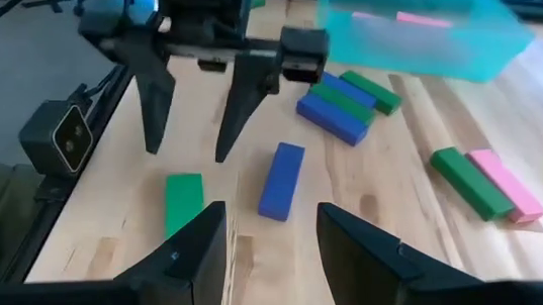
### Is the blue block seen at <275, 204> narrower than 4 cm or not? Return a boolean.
true

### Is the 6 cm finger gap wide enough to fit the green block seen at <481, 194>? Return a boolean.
true

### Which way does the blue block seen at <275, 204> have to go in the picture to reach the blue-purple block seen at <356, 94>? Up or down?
up

